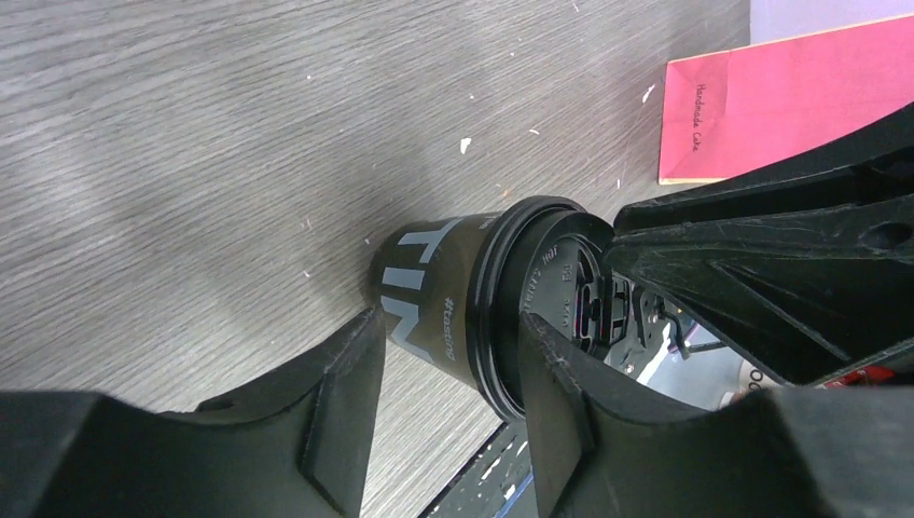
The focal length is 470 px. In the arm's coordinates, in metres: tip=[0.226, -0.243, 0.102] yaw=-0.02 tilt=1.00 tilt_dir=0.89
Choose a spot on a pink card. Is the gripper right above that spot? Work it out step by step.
Pink card: at (756, 97)
Going straight down, the gripper lands at: (315, 279)
Error right in the image ≈ 0.353 m
Error up in the image ≈ 0.118 m
Image right, in the arm's axes = (cos(yaw), sin(yaw)) = (cos(-0.02), sin(-0.02)) = (1.000, -0.020)
Image up, in the arm's axes = (-sin(yaw), cos(yaw)) = (0.020, 1.000)
Move = error right * image right + error up * image up = 0.353 * (1.000, -0.020) + 0.118 * (0.020, 1.000) = (0.355, 0.111) m
New position = tip + move = (0.226, -0.243) + (0.355, 0.111) = (0.581, -0.132) m
Distance to move = sqrt(0.355^2 + 0.111^2) = 0.372 m
Lined up (within 0.02 m)? 0.372 >= 0.02, so no
